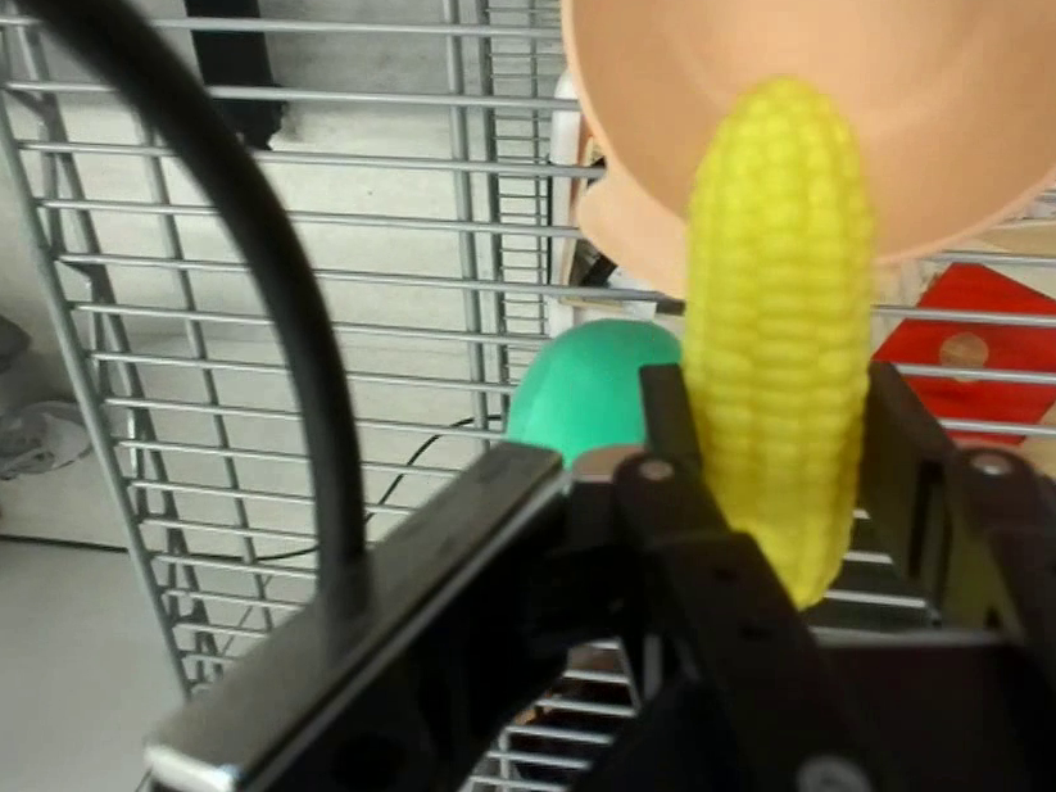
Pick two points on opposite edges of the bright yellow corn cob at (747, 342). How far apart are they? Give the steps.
Real size ≈ 3.0 cm
Endpoints: (682, 339), (867, 348)
Size in the image = √((867 − 682)² + (348 − 339)²) = 185 px
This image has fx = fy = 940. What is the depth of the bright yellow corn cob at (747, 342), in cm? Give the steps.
Depth = focal length × real size / size in the image = 940 × 3.0 / 185 = 15.2 cm
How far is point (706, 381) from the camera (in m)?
0.155
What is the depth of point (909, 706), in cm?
8.6
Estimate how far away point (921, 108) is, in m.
0.247
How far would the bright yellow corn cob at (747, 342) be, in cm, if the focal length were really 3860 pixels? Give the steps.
Depth = focal length × real size / size in the image = 3860 × 3.0 / 185 = 62.6 cm
